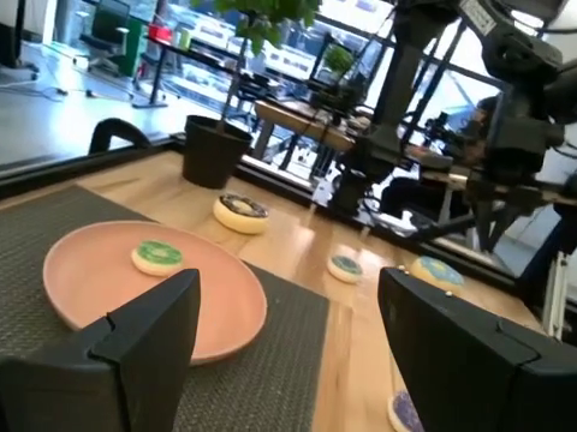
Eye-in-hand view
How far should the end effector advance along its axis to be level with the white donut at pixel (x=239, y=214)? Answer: 41.9 cm
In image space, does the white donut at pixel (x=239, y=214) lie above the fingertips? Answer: yes
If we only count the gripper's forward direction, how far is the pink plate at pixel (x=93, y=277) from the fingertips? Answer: 20.7 cm
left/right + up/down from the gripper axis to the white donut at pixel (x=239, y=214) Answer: left: 3.7 cm, then down: 12.2 cm
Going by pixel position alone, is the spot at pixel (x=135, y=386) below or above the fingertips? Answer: below
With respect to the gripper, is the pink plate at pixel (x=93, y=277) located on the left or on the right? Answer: left
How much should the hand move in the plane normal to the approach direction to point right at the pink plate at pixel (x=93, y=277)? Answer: left: 15.6 cm, then down: 10.9 cm
